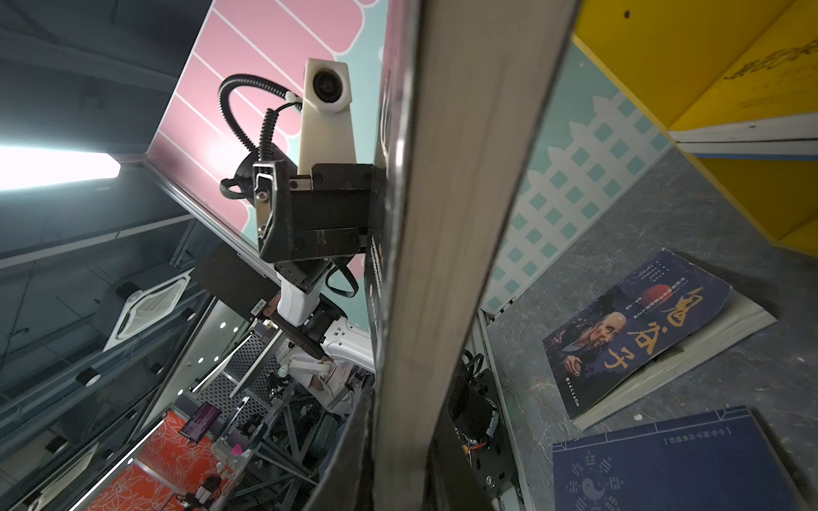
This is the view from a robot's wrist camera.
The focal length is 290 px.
For the book seen at (x=671, y=305), the width is 14.0 cm.
The camera sees the book seen at (x=671, y=305) at a depth of 32.1 cm.
